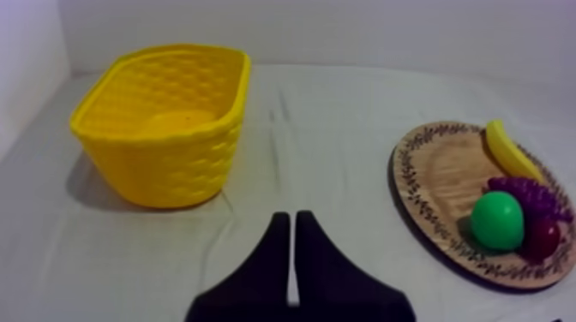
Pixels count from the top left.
What is the distance between the point at (139, 285) and the counter located at (343, 111), measured point to point?
Answer:
42.2 cm
Now find how far the point at (448, 110) is from the banana located at (510, 154).
Answer:
17.9 cm
Depth difference? the point at (94, 66) vs. the yellow basket located at (163, 167).
Answer:
35.1 cm
Quick one: depth of the small red fruit?
Answer:
28.6 cm
